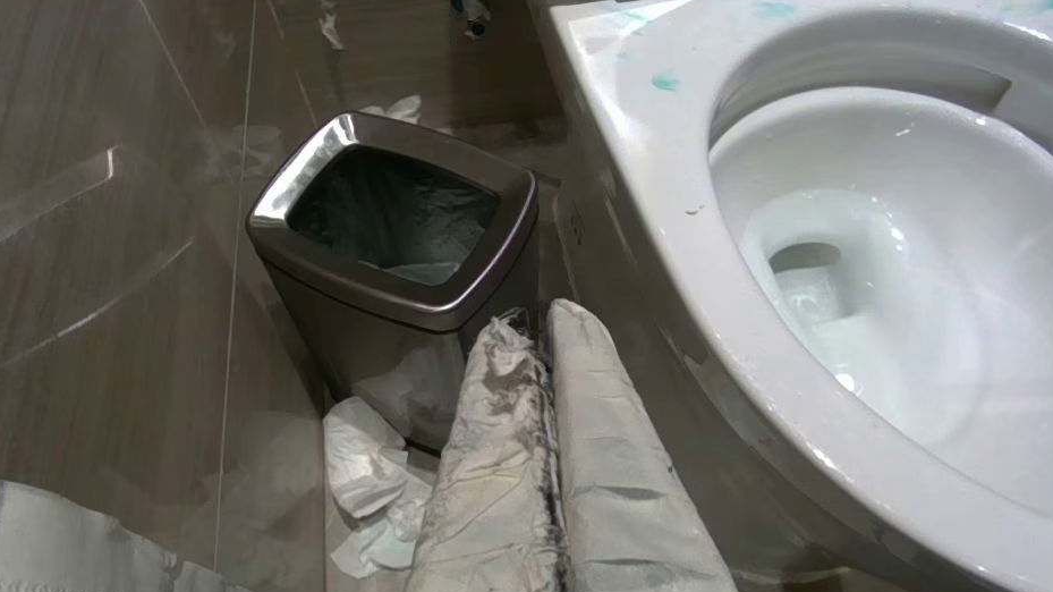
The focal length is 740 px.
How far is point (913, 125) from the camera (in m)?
0.571
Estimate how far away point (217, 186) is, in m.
0.659
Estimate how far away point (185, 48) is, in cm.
63.8
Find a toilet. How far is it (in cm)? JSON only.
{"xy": [877, 196], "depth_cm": 60.7}
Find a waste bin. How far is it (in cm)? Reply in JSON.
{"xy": [393, 217], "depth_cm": 75.9}
